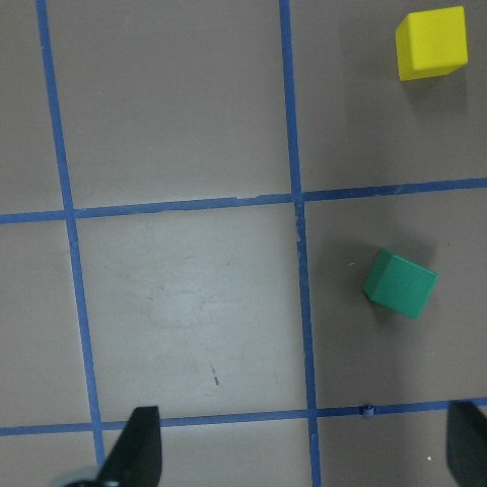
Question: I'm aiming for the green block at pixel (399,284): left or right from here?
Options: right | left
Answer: right

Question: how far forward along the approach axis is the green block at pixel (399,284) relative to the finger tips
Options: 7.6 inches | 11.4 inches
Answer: 11.4 inches

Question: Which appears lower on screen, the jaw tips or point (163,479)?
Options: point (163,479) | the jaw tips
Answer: point (163,479)

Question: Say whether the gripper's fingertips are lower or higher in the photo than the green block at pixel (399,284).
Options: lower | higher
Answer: lower

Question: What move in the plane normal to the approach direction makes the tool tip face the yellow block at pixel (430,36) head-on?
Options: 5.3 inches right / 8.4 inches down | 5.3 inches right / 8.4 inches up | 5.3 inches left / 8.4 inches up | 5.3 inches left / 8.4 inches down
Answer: 5.3 inches right / 8.4 inches up

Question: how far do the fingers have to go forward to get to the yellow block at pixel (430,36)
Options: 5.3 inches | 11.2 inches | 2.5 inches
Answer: 11.2 inches

